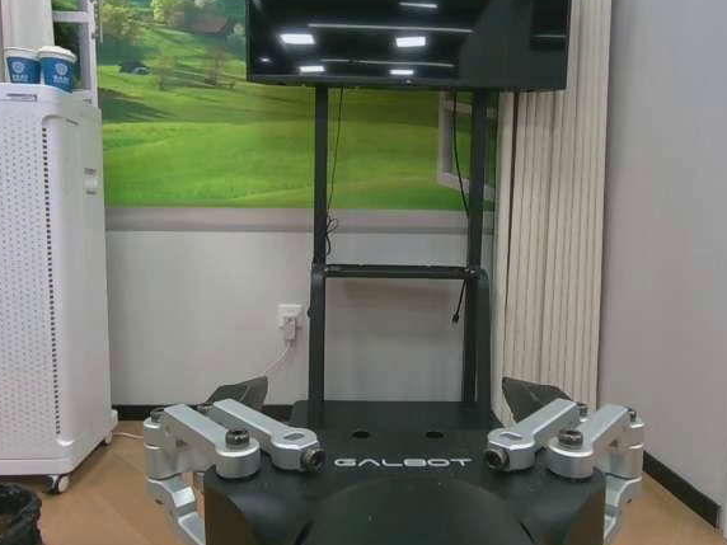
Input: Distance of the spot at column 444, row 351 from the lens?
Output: about 1.850 metres
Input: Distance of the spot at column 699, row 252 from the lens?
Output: about 1.302 metres
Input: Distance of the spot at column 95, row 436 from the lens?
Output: about 1.473 metres
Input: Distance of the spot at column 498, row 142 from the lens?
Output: about 1.668 metres
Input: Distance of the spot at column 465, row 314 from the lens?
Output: about 1.722 metres
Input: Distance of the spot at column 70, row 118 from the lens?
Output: about 1.288 metres
